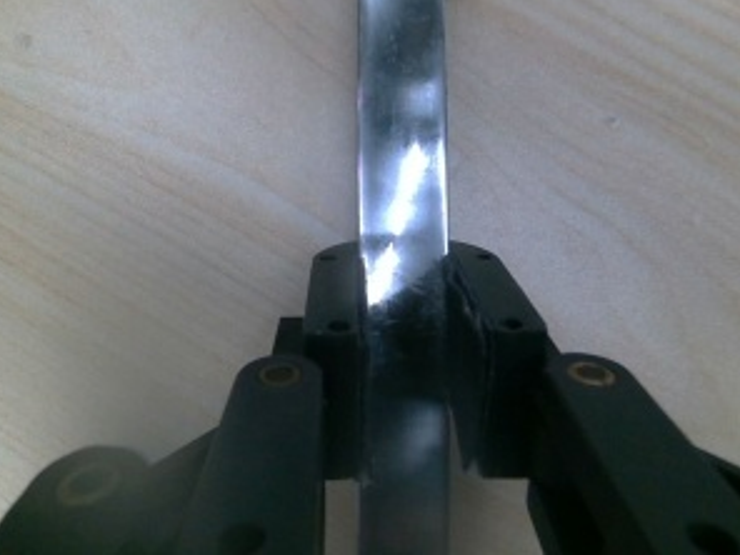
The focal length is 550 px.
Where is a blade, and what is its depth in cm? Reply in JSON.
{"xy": [408, 136], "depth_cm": 8.5}
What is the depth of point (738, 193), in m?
0.113
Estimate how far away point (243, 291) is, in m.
0.114
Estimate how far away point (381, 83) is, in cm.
8.6
